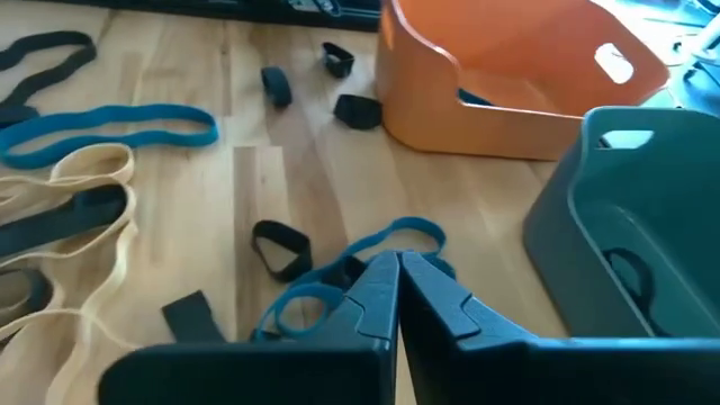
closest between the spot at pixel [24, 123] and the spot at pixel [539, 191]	spot at pixel [24, 123]
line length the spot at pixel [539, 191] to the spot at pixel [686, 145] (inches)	5.0
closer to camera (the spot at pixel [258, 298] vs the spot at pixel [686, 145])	spot at pixel [258, 298]
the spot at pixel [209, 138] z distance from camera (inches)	12.6
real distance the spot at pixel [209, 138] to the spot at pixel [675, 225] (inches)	17.5
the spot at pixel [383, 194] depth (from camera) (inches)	13.2
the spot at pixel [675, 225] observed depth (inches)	13.7
